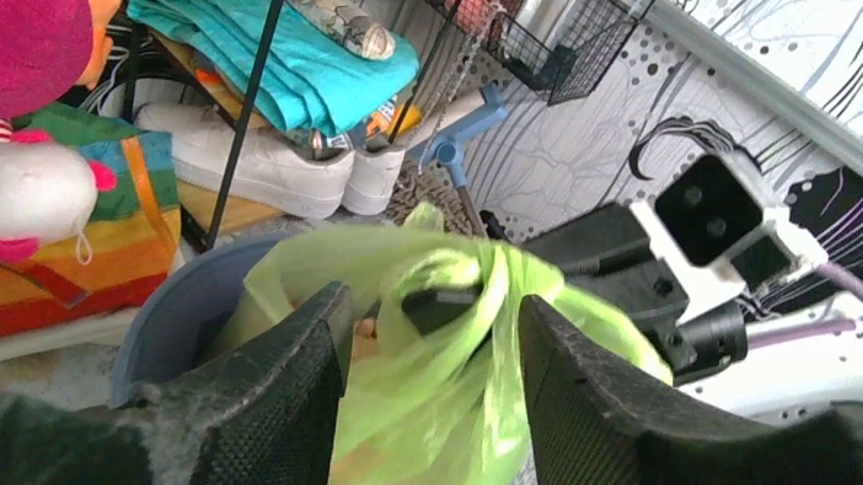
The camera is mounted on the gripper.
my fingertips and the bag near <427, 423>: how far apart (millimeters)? 71
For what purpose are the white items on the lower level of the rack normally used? Wearing on the feet
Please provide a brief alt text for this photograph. Robot gripper at a green plastic bag
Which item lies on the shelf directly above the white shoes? A folded turquoise cloth
